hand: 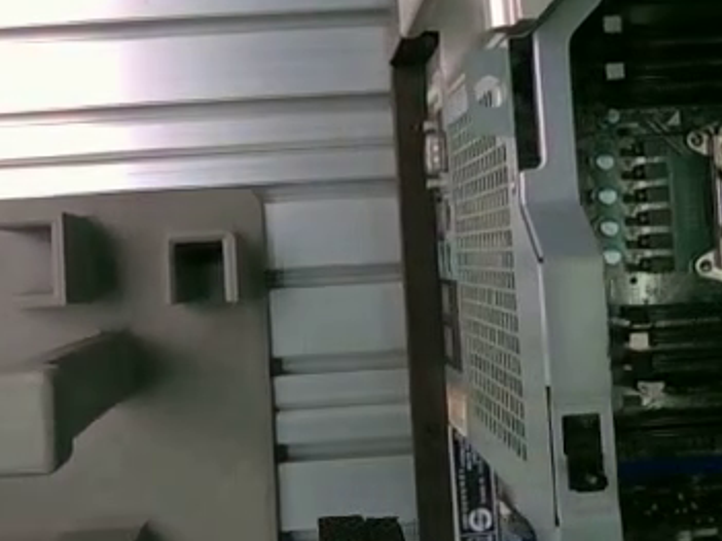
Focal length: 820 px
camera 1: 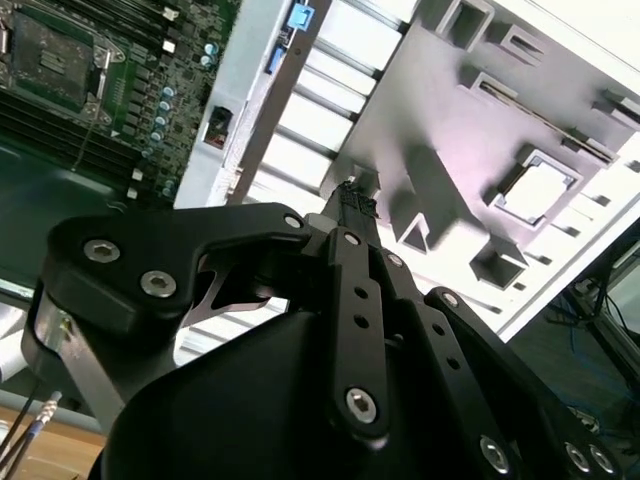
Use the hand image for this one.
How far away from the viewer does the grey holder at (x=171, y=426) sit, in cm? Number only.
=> 36.6
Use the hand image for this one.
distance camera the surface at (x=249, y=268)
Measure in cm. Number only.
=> 36.7
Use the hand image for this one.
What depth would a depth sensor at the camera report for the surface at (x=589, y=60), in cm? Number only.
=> 35.6
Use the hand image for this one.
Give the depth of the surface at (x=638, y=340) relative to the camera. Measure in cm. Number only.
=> 34.8
